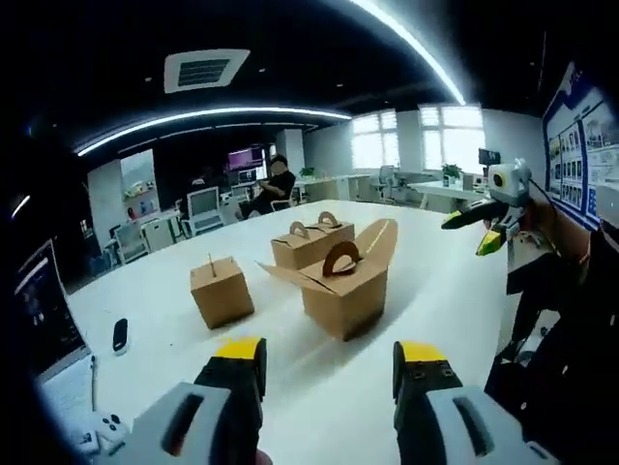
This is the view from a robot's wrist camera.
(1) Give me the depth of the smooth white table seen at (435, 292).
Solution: About 344 mm from the camera.
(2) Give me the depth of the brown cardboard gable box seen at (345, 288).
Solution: About 250 mm from the camera.
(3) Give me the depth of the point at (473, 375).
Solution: About 168 mm from the camera.
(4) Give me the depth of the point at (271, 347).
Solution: About 268 mm from the camera.
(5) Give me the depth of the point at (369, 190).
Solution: About 4969 mm from the camera.
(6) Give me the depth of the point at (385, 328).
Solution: About 282 mm from the camera.
